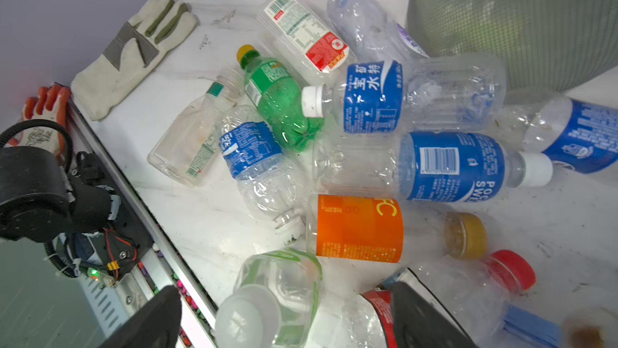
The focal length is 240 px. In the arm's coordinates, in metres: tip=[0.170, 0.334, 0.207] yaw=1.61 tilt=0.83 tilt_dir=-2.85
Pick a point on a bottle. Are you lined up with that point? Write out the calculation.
Bottle: pixel (266, 313)
Going straight down, the gripper lands at: (311, 271)
Error right in the image ~ -0.017 m
Error up in the image ~ -0.015 m
Image right, in the arm's axes = (cos(yaw), sin(yaw)) = (cos(1.61), sin(1.61)) = (-0.039, 0.999)
Image up, in the arm's axes = (-sin(yaw), cos(yaw)) = (-0.999, -0.039)
Move = error right * image right + error up * image up = -0.017 * (-0.039, 0.999) + (-0.015) * (-0.999, -0.039) = (0.016, -0.016) m
Goal = tip + move = (0.170, 0.334) + (0.016, -0.016) = (0.186, 0.318) m
Distance to move = sqrt(0.016**2 + (-0.016)**2) = 0.023 m
Lined up (within 0.02 m)? 0.023 >= 0.02, so no
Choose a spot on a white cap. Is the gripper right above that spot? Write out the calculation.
White cap: pixel (538, 175)
Going straight down, the gripper lands at: (311, 271)
Error right in the image ~ 0.197 m
Error up in the image ~ 0.072 m
Image right, in the arm's axes = (cos(yaw), sin(yaw)) = (cos(1.61), sin(1.61)) = (-0.039, 0.999)
Image up, in the arm's axes = (-sin(yaw), cos(yaw)) = (-0.999, -0.039)
Move = error right * image right + error up * image up = 0.197 * (-0.039, 0.999) + 0.072 * (-0.999, -0.039) = (-0.080, 0.194) m
Goal = tip + move = (0.170, 0.334) + (-0.080, 0.194) = (0.090, 0.528) m
Distance to move = sqrt((-0.080)**2 + 0.194**2) = 0.210 m
Lined up (within 0.02 m)? 0.210 >= 0.02, so no
